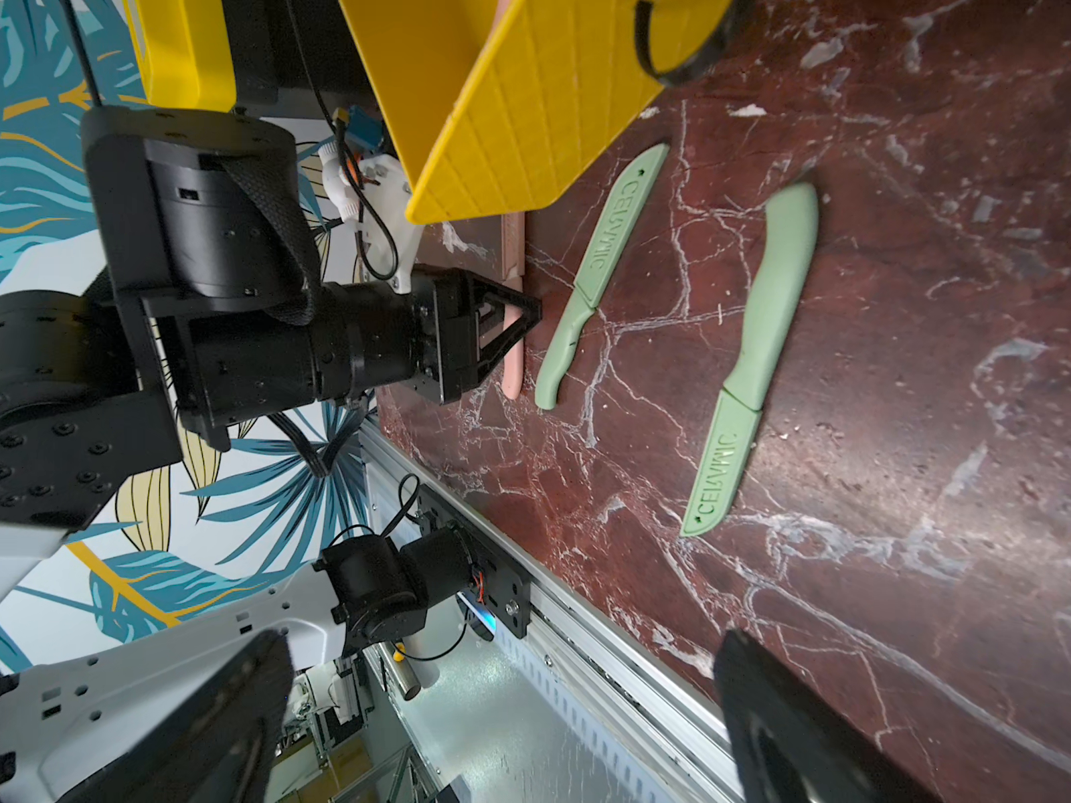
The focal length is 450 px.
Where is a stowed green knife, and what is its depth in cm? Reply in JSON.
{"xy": [792, 207], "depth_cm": 17.5}
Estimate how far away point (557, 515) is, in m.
0.355
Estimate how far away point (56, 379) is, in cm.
15.6
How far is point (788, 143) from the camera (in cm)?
17.9
